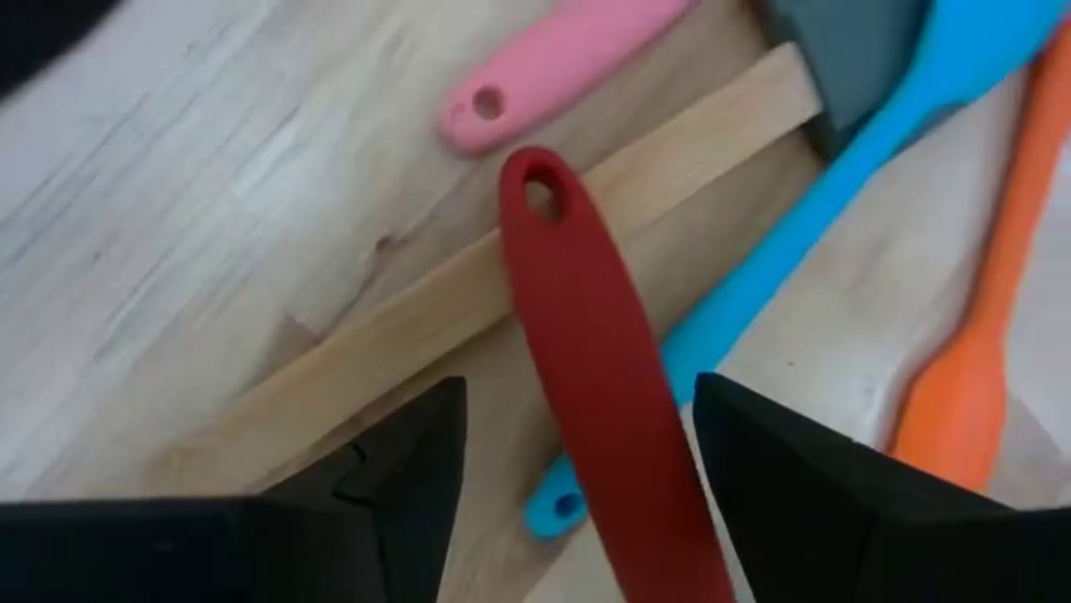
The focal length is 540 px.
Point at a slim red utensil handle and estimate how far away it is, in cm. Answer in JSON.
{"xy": [581, 315], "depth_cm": 10.3}
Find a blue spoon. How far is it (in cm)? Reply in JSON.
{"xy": [983, 34], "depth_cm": 13.3}
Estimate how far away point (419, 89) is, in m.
0.113
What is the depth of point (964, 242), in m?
0.159
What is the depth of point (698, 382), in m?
0.105
